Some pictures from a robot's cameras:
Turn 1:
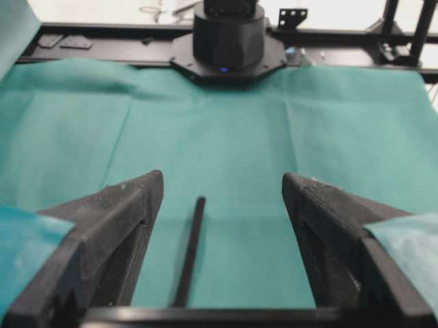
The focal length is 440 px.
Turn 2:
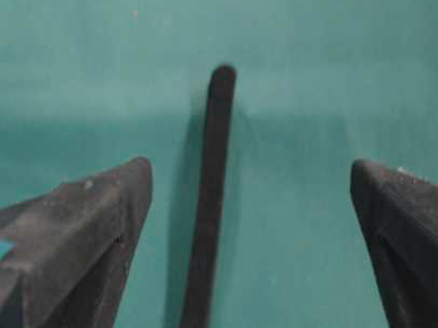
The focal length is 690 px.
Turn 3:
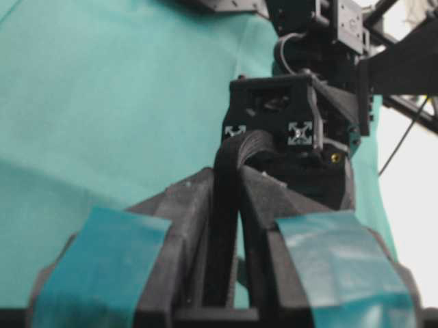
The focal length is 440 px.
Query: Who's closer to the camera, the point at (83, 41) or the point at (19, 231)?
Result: The point at (19, 231).
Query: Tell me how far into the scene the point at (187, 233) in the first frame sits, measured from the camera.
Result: Roughly 485 millimeters.
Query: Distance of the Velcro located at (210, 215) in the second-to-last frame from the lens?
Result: Roughly 313 millimeters.
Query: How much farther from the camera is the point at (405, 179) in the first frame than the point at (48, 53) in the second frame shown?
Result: 208 millimeters.
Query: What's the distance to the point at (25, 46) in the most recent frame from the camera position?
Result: Roughly 450 millimeters.
